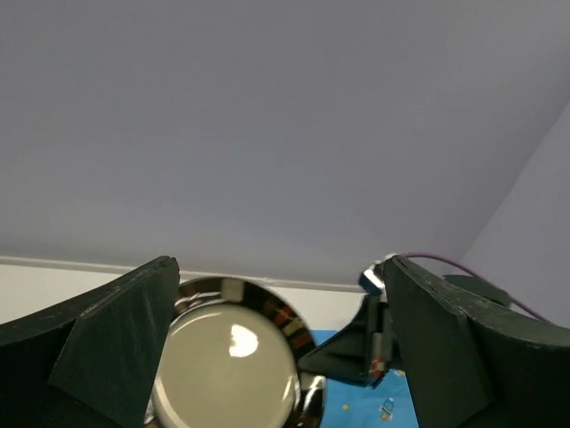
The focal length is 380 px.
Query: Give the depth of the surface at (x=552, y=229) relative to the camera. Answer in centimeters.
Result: ~82.6 cm
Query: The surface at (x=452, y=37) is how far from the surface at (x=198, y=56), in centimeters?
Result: ~45.3 cm
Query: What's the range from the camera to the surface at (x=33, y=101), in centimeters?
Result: ~56.0 cm
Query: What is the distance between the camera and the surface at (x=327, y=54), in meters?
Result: ~0.633 m
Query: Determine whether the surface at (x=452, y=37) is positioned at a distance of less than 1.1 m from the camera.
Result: yes
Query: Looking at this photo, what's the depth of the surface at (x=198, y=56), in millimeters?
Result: ~585 mm
